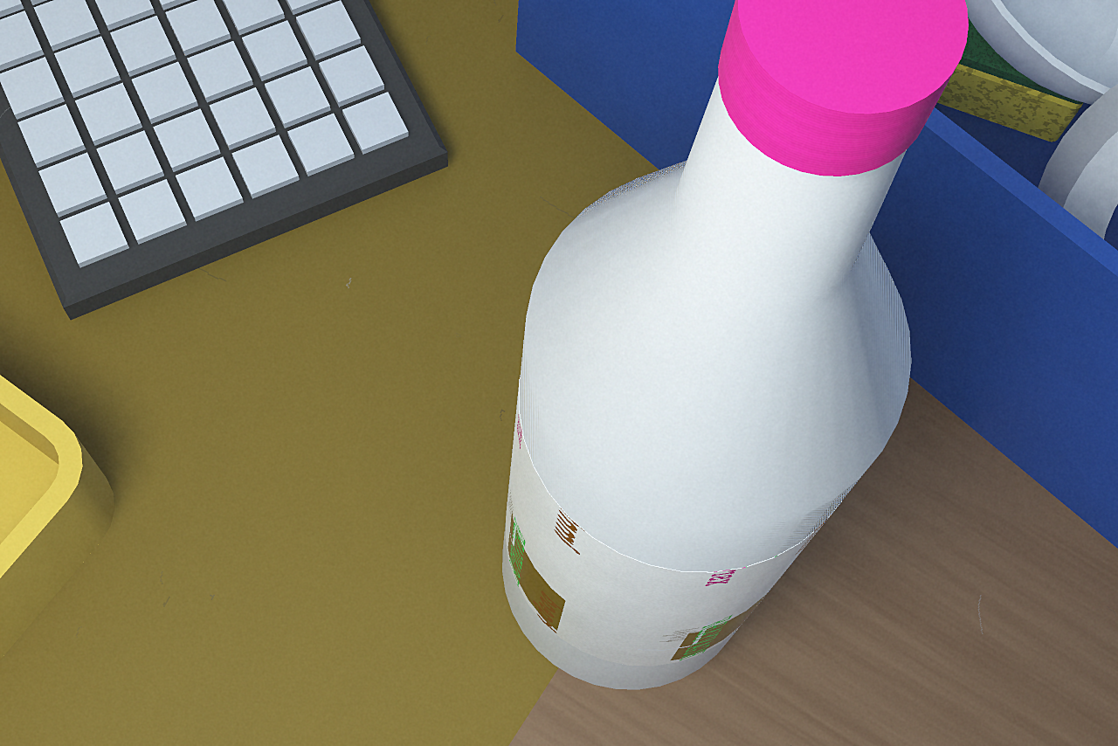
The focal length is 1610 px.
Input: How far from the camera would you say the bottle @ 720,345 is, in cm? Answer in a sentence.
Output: I'd estimate 26.8 cm.
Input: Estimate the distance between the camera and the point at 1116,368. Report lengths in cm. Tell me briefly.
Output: Maybe 42.8 cm.
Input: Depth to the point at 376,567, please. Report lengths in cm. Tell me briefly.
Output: 48.5 cm.
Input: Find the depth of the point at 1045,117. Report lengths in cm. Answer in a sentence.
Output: It's 53.2 cm away.
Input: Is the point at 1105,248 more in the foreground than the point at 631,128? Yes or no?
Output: Yes.
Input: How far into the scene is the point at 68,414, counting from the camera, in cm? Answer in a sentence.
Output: I'd say 49.6 cm.
